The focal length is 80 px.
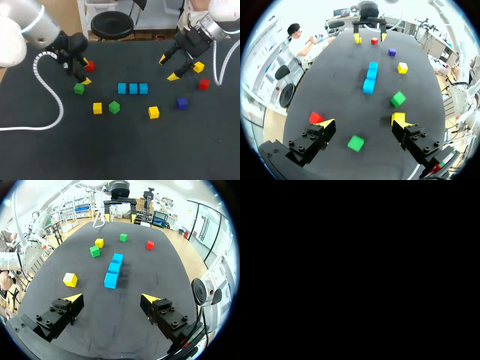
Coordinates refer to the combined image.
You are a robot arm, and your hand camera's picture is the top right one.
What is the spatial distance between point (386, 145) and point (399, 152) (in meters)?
0.051

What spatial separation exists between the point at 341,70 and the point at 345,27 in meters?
2.891

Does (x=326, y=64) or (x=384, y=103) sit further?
(x=326, y=64)

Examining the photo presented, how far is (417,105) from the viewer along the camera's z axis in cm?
22.2

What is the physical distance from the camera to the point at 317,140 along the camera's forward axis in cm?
5.1

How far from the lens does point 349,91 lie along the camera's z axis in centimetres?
26.0

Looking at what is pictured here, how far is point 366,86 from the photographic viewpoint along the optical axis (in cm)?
23.1

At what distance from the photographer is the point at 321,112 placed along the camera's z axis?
22.5 cm

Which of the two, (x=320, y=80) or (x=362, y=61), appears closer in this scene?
(x=320, y=80)

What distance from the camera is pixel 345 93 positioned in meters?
0.256

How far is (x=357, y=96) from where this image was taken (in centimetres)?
25.0

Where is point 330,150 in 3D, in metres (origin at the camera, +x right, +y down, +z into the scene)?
(-0.098, 0.171, 0.169)

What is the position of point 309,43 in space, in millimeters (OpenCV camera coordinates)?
(-879, -776, 869)

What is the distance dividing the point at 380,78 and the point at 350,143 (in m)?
0.233

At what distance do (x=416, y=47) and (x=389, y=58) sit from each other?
305 millimetres

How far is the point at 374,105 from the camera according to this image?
234 millimetres

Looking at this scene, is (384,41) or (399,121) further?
(384,41)
